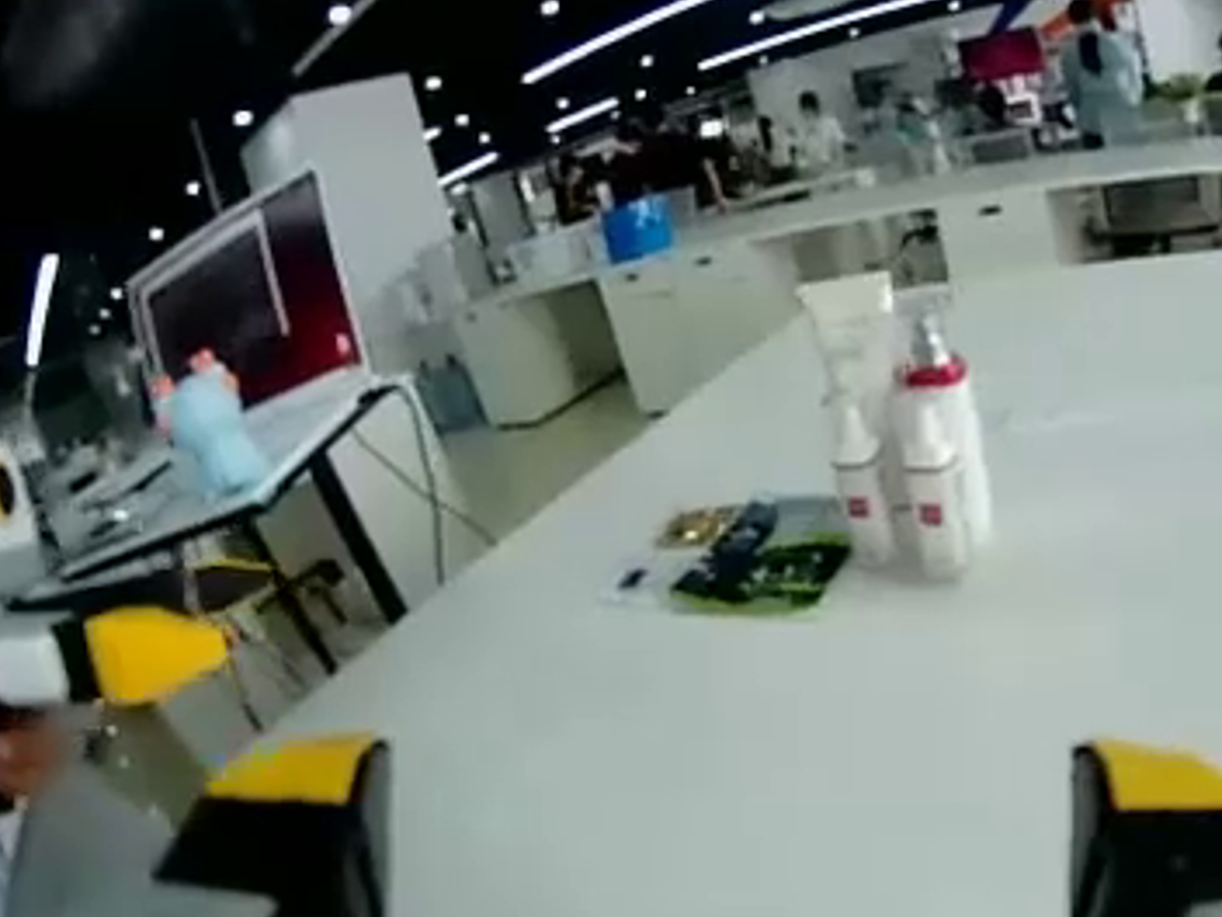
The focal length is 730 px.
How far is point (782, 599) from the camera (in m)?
0.47
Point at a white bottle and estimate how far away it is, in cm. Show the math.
Position in the image: (859, 463)
Opposite edges: (847, 396), (874, 564)
Apparent span = sqrt((874 - 847)**2 + (564 - 396)**2) = 170 px
Physical span ~ 11.1 cm
Distance = focal length * physical span / apparent span = 730 * 11.1 / 170 = 47.7 cm
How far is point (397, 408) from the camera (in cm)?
202.9
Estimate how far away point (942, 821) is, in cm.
26.8
